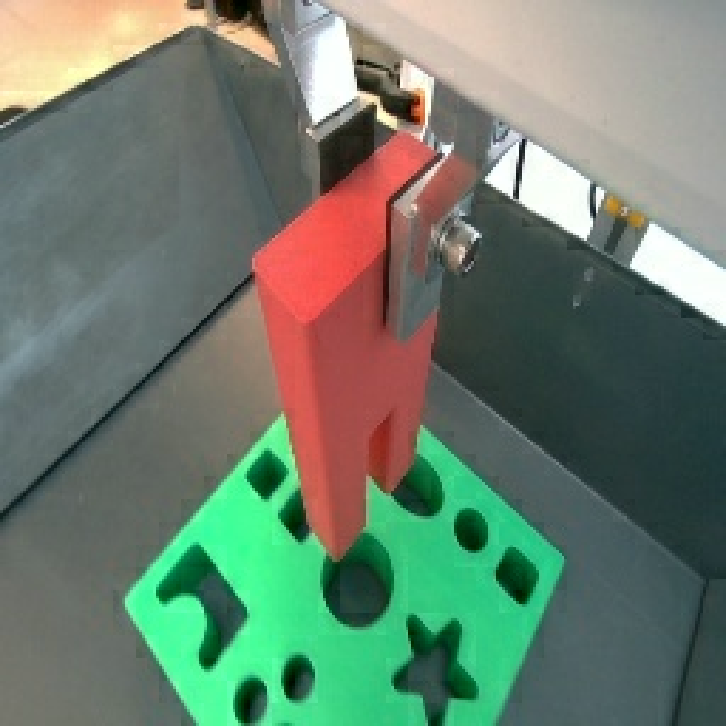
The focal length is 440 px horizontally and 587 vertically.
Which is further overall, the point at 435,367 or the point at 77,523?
the point at 435,367

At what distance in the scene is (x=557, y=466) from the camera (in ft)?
1.37

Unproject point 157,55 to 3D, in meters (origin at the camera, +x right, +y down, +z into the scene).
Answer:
(-0.211, -0.247, 0.469)

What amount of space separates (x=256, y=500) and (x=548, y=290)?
0.27 meters

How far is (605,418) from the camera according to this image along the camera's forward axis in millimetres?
377

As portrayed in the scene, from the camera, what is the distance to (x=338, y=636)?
30.1 centimetres

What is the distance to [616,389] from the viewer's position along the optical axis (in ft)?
1.19

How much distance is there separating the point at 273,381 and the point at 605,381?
306 millimetres

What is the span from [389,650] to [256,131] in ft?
1.41

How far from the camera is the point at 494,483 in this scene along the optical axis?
40.8cm

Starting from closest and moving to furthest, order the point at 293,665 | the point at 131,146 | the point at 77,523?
the point at 293,665, the point at 77,523, the point at 131,146

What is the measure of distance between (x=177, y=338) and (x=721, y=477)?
0.50m

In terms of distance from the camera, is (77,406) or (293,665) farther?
(77,406)

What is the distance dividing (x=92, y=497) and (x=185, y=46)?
0.37 m

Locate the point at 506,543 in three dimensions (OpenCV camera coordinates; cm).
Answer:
(11.4, 10.2, 33.3)

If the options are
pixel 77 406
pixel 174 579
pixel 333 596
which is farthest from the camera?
pixel 77 406

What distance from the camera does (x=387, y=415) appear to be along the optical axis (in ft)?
0.67

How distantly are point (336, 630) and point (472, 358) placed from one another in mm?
236

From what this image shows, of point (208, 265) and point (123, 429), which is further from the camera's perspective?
point (208, 265)

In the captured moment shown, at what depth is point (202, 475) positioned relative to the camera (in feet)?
1.34

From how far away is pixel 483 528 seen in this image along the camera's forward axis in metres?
0.35

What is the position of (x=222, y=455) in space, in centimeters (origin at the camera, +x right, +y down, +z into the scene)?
(-12.5, 6.5, 41.8)

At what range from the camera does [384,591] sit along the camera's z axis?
0.36m
